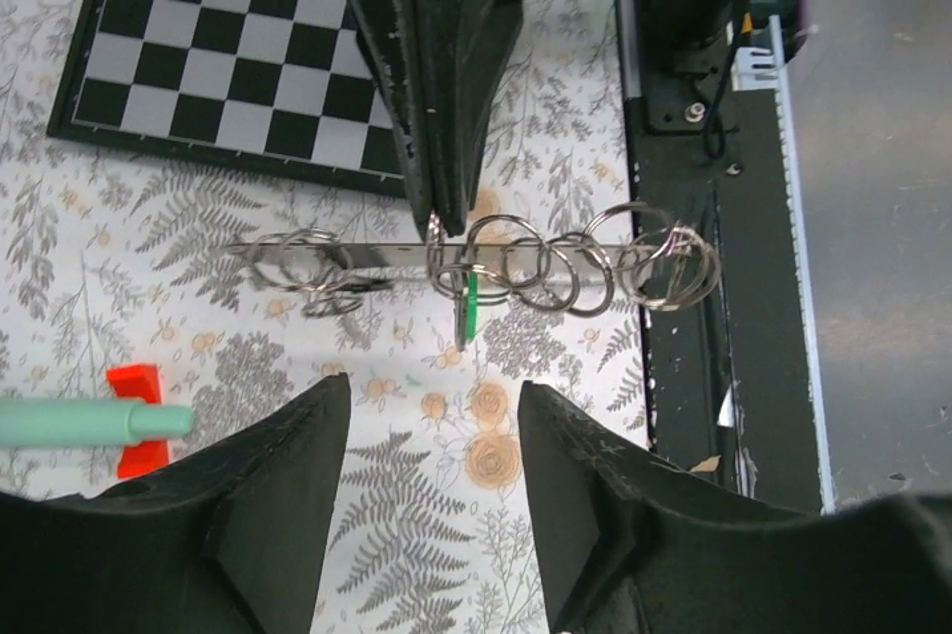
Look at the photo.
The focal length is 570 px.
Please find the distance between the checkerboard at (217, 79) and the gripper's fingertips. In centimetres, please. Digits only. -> 37.5
